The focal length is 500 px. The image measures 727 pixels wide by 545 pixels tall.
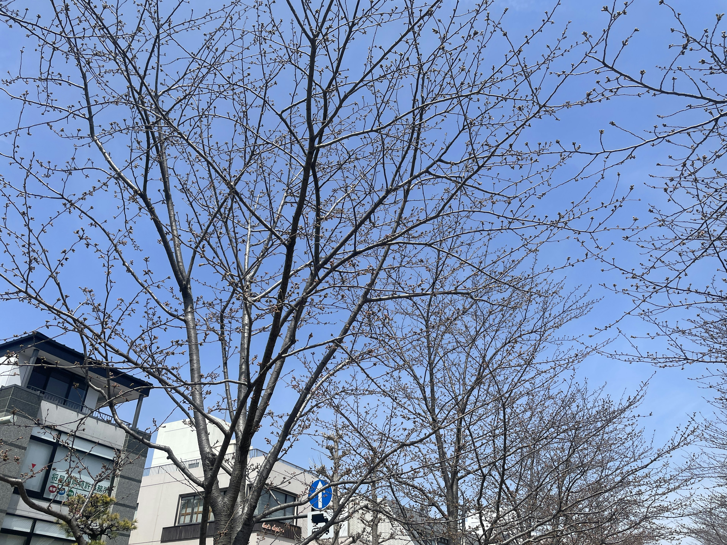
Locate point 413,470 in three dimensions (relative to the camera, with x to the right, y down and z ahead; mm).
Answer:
(526, 2068, 5156)

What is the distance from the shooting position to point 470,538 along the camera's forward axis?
25.9ft

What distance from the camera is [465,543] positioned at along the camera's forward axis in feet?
26.0

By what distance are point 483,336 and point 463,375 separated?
838 millimetres

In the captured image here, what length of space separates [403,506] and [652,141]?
21.3 feet

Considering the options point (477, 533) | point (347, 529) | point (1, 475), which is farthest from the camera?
point (347, 529)

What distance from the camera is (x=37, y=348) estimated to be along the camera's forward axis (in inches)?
471

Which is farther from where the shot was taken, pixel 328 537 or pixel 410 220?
pixel 328 537

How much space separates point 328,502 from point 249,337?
359cm

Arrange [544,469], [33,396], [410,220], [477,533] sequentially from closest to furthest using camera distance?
[410,220] < [477,533] < [544,469] < [33,396]

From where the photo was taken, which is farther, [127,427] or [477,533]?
[477,533]

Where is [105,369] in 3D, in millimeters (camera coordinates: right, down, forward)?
(-2439, 921, 4680)

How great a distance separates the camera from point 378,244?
432cm

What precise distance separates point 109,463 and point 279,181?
15.4 meters

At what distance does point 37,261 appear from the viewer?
170 inches

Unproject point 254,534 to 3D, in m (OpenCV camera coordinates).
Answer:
(-4.85, 11.68, 22.06)

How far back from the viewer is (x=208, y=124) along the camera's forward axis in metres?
5.38

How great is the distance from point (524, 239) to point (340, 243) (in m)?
1.79

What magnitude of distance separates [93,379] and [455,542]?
12859 mm

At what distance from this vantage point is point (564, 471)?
25.9 feet

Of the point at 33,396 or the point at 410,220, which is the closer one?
the point at 410,220

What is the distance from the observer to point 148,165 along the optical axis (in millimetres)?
5289

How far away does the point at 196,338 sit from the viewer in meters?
5.35
